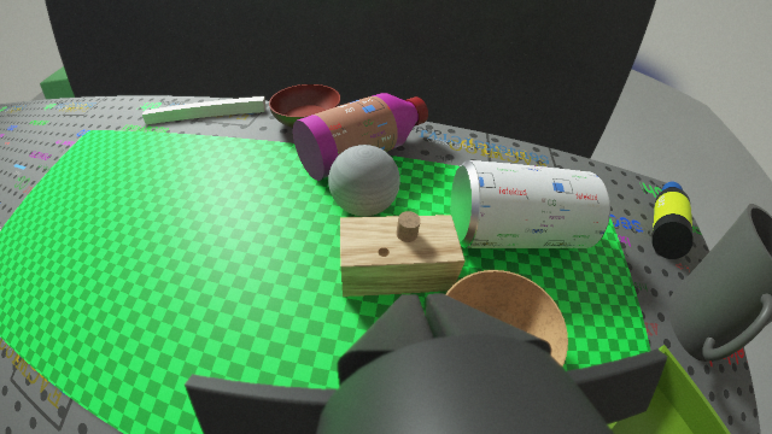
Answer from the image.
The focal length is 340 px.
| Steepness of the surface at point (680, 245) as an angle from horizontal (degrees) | 90 |
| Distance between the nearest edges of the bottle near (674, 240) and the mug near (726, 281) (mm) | 26 |
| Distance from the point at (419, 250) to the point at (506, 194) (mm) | 71 |
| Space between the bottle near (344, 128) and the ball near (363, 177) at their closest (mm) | 4 |
